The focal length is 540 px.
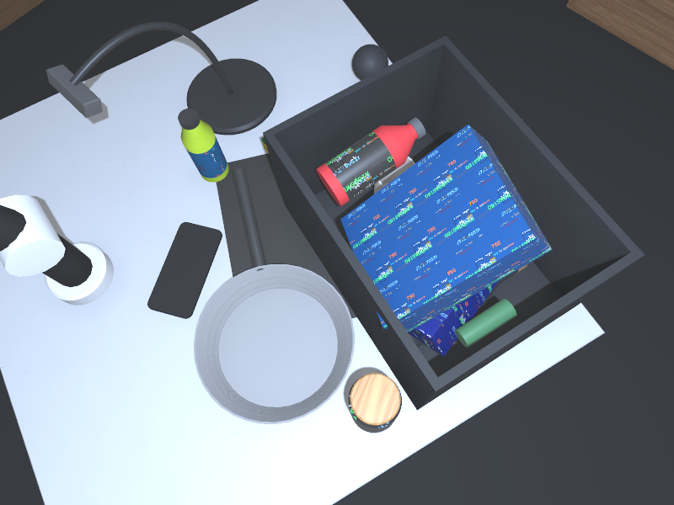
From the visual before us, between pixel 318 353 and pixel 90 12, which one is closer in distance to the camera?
pixel 318 353

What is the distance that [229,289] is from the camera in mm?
838

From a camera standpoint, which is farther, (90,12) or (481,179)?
(90,12)

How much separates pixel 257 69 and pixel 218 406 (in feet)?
2.025

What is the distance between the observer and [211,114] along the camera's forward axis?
3.229 feet

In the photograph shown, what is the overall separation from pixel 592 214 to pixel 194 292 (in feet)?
1.953

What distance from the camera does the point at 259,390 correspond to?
81.0 centimetres

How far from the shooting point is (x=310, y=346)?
2.726ft

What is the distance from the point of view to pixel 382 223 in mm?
677

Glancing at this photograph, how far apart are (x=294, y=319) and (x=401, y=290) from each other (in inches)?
10.23

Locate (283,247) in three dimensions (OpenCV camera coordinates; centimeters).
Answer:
(-9.0, -0.9, 89.9)

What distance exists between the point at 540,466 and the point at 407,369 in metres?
0.887

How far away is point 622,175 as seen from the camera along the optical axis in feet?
5.392

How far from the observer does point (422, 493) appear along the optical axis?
1344 millimetres

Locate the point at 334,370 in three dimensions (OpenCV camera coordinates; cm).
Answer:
(-0.3, 17.8, 80.7)

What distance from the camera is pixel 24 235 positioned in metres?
0.696

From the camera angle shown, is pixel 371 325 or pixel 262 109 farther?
pixel 262 109
